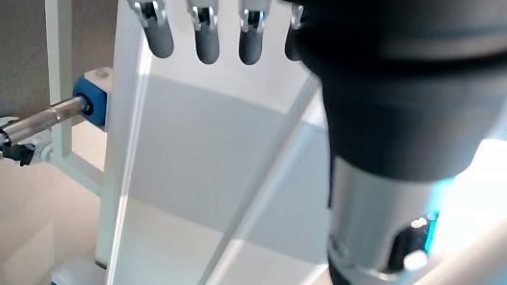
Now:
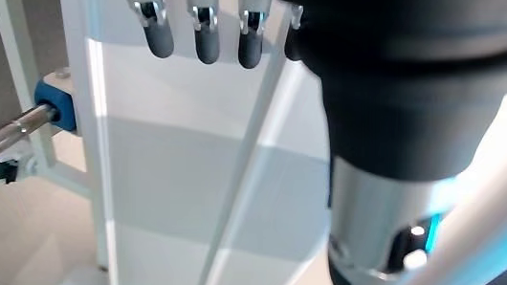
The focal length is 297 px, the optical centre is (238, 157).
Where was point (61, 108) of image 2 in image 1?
[95, 104]
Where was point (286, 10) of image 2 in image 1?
hidden
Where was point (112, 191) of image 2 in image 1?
[129, 187]
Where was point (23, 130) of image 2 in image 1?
[58, 117]
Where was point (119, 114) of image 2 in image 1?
[151, 116]
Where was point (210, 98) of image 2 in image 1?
[240, 114]
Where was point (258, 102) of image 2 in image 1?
[283, 125]
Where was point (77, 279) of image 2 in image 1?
[72, 269]
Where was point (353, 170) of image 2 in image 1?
on the gripper
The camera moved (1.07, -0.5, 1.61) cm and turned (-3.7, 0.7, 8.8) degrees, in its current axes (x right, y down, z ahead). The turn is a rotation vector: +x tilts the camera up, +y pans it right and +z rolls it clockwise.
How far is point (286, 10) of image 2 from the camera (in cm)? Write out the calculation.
Match in image 1: hidden, so can't triangulate
Depth ≈ 15.5 cm
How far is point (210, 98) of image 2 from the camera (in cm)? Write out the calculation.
Match in image 1: (240, 114)
Lens distortion: small
Corrected for the turn = (240, 114) rotated by (3.7, -0.7, -8.8) degrees = (228, 95)
Shift in x = 228 − 210 = 18 px
Pixels from centre = 228 − 238 = -10 px
Depth = (focal length × move right − pixels from centre × move ahead) ÷ shift = (297 × 1.07 − (-10) × 1.61) ÷ 18 = (317.79 − (-16.1)) ÷ 18 = 333.89 ÷ 18 = 18.5 cm
